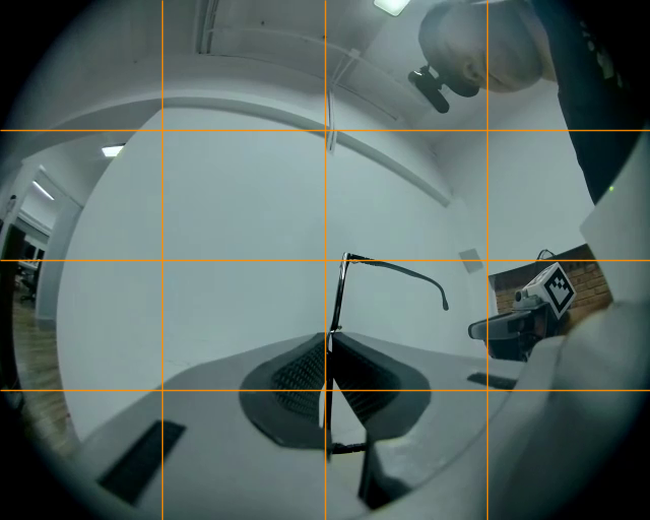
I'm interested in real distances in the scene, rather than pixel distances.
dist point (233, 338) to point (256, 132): 85 cm
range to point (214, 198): 43 cm
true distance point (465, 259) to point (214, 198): 171 cm
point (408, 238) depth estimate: 78 cm
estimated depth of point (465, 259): 106 cm
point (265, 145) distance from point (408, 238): 85 cm
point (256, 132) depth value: 57 cm
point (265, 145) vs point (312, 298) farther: Point (265, 145)
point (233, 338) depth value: 35 cm
